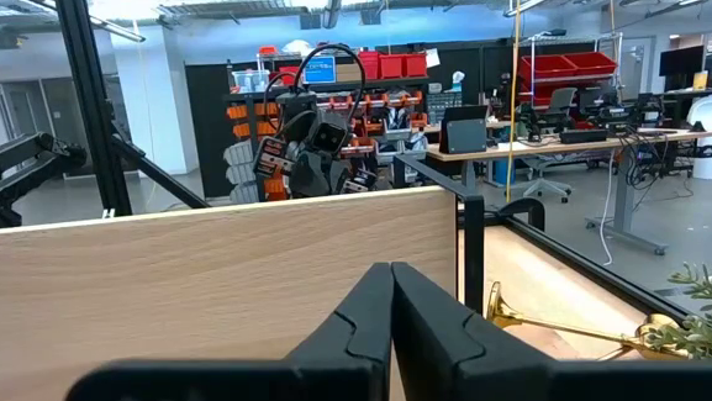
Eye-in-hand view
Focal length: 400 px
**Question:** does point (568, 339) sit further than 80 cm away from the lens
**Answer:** no

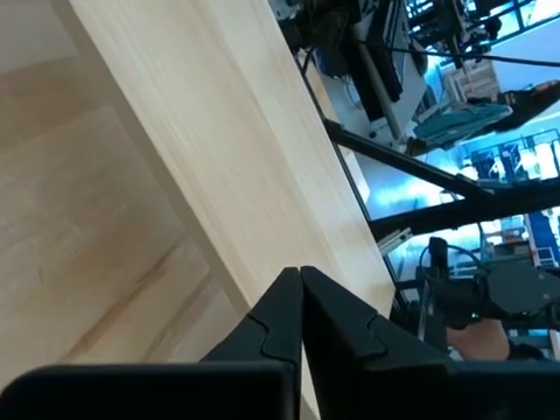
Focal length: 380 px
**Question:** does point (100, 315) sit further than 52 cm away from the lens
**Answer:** no

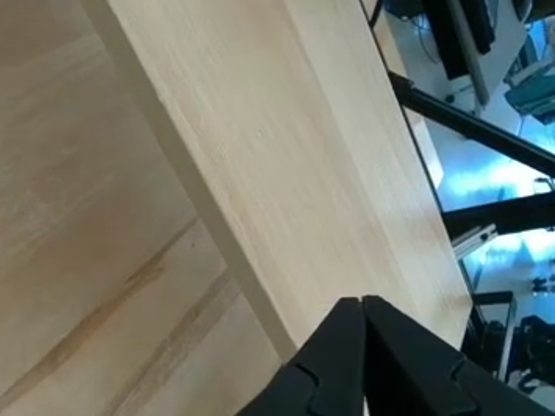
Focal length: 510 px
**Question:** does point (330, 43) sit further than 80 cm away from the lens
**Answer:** no

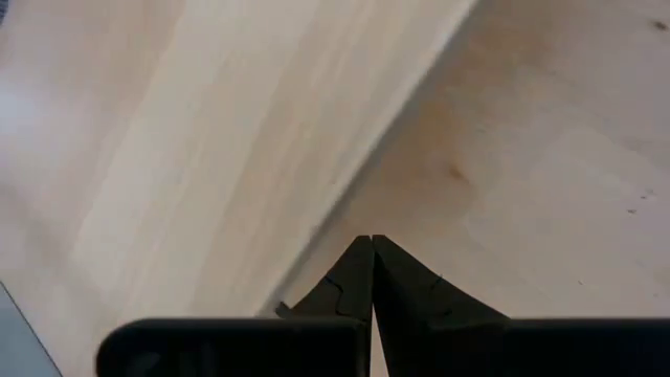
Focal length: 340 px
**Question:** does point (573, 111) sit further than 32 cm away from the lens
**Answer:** no

